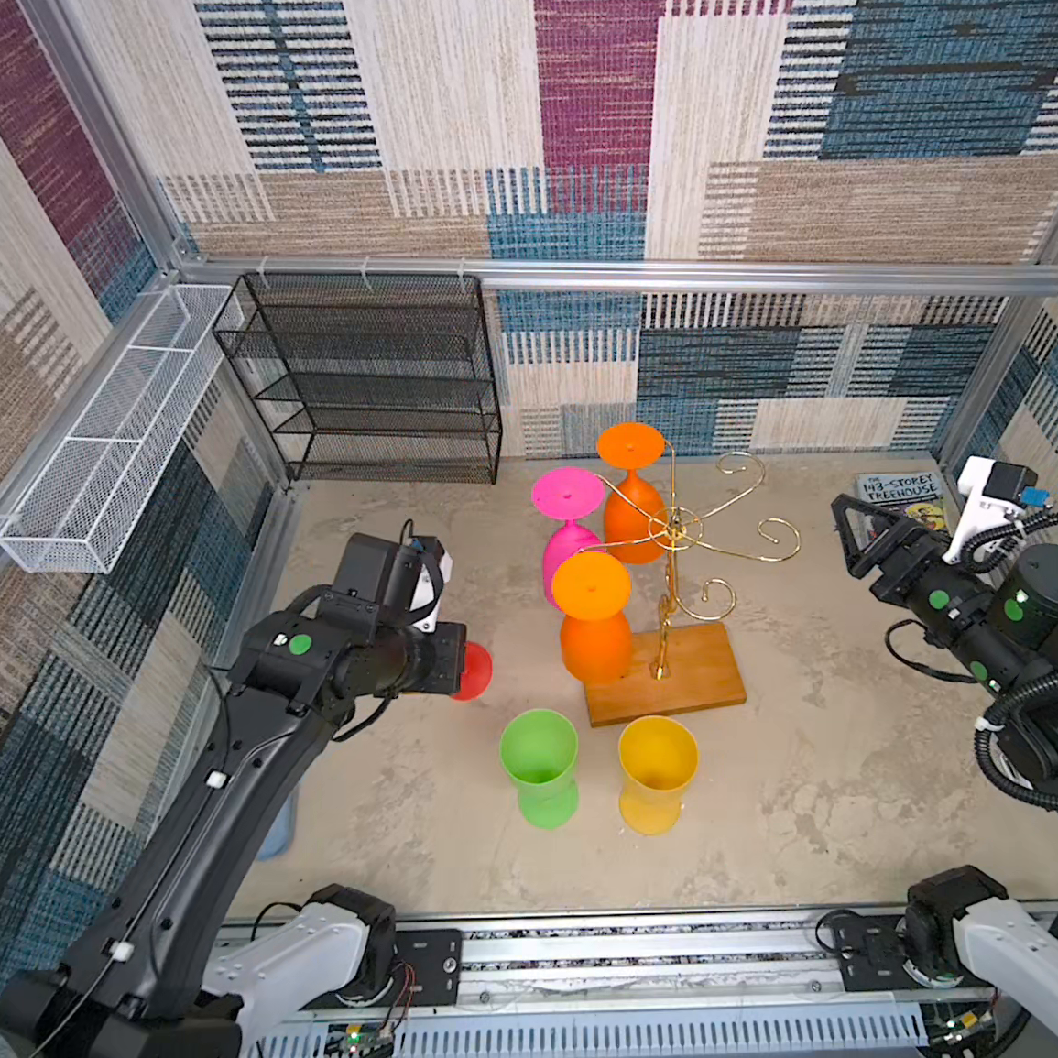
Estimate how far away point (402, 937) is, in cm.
76.4
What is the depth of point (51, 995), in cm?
37.0
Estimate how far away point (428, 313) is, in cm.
103.9
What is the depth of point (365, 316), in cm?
103.5
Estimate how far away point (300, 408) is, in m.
1.137
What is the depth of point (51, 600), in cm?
73.8
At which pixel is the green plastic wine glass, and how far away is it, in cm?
(539, 747), 79.3 cm
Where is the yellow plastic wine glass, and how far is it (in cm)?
(659, 755), 79.2 cm
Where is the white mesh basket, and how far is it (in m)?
(81, 507), 0.720 m
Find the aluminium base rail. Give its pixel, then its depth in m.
(525, 988), 0.739 m
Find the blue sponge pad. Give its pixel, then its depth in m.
(276, 845), 0.809 m
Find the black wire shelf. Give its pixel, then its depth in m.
(358, 378), 1.125 m
